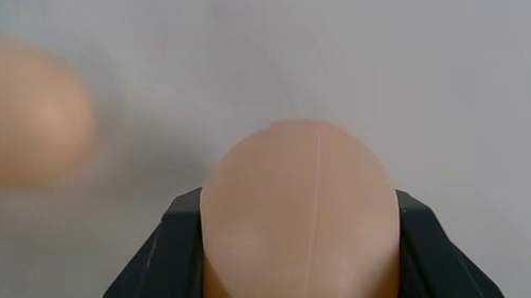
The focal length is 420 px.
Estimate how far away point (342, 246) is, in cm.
6.5
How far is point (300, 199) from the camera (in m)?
0.067
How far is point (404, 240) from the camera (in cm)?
7.0
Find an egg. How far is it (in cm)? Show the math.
Pixel: (299, 204)
Endpoints: (204, 254), (397, 254)
Apparent size = 397 - 204 = 193 px
Real size: about 3.1 cm
Distance = focal length * real size / apparent size = 420 * 3.1 / 193 = 6.7 cm
